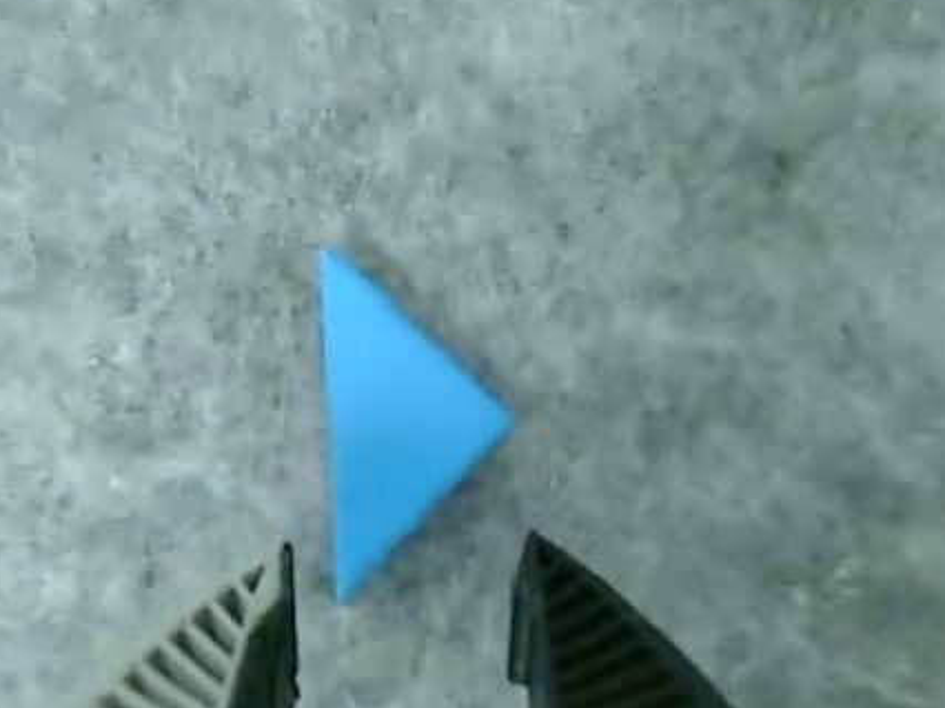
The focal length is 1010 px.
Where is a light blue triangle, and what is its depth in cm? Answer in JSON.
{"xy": [395, 420], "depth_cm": 12.9}
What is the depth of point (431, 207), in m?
0.14
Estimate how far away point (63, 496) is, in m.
0.14
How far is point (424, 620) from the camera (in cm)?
13.7
